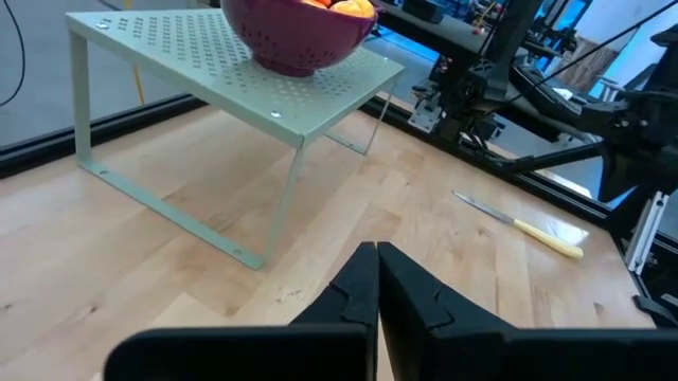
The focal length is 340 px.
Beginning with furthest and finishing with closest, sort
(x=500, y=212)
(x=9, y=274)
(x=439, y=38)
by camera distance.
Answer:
(x=439, y=38)
(x=500, y=212)
(x=9, y=274)

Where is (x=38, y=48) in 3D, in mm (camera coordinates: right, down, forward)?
(-1916, -922, 2146)

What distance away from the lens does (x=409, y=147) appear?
65.4 centimetres

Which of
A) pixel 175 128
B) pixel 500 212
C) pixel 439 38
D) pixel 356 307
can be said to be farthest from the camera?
pixel 439 38

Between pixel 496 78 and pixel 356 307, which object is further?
pixel 496 78

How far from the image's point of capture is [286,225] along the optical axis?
38.6 cm

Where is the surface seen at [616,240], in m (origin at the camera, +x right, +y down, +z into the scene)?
(0.510, 0.087, 0.631)

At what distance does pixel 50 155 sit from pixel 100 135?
5.4 centimetres

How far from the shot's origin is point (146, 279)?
0.927 feet

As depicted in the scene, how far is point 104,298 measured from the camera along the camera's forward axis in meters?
0.259

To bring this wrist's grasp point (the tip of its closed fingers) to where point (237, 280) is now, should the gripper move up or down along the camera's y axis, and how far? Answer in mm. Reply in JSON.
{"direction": "down", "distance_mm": 60}

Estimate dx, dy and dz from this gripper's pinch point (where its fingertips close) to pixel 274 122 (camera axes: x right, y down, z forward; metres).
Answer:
(-0.058, -0.070, 0.135)

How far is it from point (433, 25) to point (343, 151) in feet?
2.496

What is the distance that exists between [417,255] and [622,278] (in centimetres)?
37.3

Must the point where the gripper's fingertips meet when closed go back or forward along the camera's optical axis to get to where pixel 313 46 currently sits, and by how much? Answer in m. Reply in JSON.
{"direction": "forward", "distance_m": 0.166}

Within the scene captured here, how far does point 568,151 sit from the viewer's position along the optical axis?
2.063 ft

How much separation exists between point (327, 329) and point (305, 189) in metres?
0.416

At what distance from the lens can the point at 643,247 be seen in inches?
22.72

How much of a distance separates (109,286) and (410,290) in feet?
0.932

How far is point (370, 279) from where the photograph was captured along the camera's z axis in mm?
78

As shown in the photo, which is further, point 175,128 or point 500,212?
point 500,212

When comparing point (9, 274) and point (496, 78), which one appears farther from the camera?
point (496, 78)

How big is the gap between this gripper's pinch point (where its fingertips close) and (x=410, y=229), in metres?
0.357

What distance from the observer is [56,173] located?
1.114 feet

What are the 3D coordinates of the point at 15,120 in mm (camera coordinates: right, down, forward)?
(-1547, -350, 1609)

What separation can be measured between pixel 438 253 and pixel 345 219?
125 mm

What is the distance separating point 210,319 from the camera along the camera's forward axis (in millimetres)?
274
